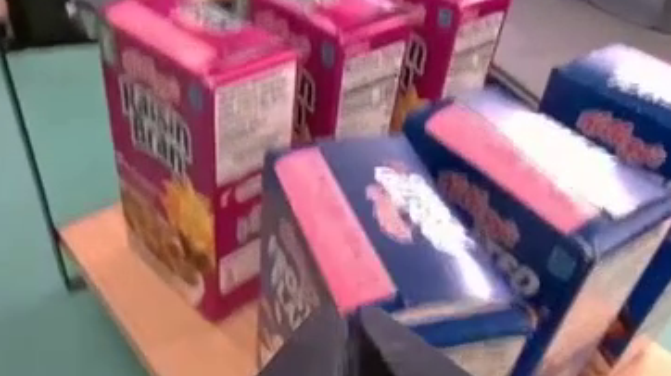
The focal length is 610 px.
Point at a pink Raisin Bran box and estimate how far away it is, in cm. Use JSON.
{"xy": [201, 73], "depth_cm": 19.5}
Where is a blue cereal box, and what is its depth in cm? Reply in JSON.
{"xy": [369, 245], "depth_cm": 13.7}
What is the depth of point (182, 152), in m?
0.225
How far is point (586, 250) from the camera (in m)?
0.146
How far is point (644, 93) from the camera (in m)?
0.202
